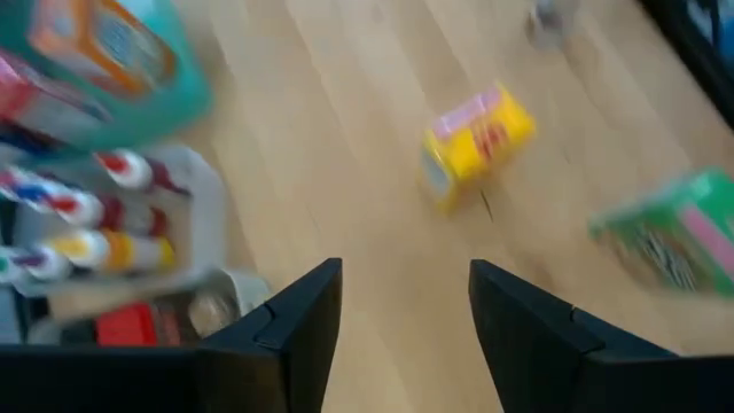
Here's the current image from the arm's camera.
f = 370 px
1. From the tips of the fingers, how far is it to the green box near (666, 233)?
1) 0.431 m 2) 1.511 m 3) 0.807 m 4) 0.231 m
4) 0.231 m
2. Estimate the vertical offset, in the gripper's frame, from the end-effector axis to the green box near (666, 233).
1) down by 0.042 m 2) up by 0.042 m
1) down by 0.042 m
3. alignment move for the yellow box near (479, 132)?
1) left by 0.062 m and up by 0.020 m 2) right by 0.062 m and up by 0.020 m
2) right by 0.062 m and up by 0.020 m
